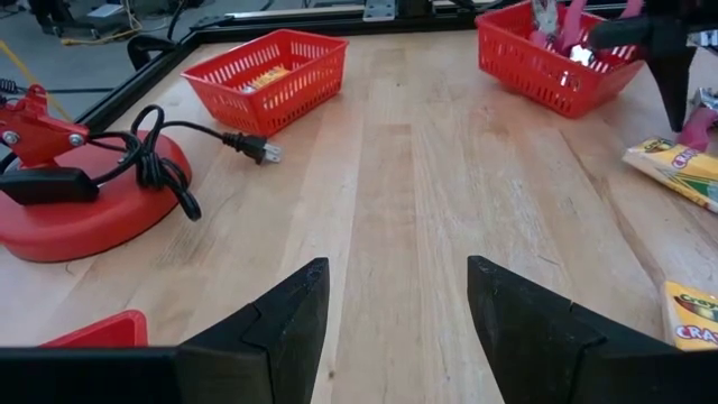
Operator: Looking at the image, is the yellow packet seen at x=684, y=168 situated on the gripper's left or right?
Robot: right
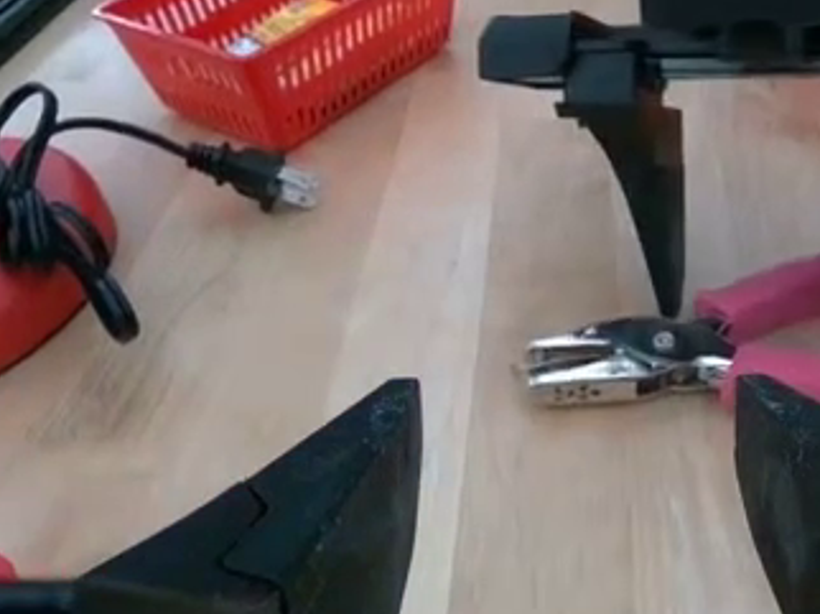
Operator: Looking at the image, is the mid-table pliers seen at x=632, y=357 situated on the gripper's left or right?
Robot: right
